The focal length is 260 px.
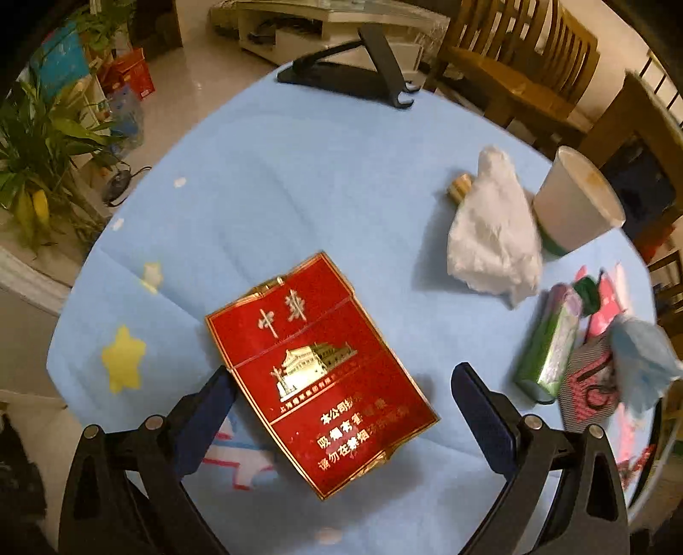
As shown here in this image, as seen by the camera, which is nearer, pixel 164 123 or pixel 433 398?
pixel 433 398

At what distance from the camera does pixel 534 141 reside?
0.892 meters

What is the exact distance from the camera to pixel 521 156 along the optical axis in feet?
0.612

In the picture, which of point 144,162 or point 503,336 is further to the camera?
point 144,162

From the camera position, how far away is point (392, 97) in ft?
0.605

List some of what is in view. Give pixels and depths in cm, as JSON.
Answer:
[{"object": "light blue printed tablecloth", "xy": [299, 171], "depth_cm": 14.3}]

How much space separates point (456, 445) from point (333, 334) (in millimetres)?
80

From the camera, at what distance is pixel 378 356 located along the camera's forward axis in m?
0.106

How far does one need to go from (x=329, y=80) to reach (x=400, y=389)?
26.0 centimetres

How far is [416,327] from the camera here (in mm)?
118

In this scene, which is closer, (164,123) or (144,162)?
(144,162)

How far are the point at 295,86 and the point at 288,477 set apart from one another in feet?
0.953

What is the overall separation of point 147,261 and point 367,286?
4.76 inches

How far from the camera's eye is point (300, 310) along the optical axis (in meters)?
0.111

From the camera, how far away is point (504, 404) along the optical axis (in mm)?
72

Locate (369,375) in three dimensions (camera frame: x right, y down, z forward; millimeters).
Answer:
(10, 33, 103)

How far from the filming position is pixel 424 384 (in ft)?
0.358

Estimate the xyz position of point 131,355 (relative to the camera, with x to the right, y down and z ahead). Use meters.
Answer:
(-0.107, 0.031, 0.097)
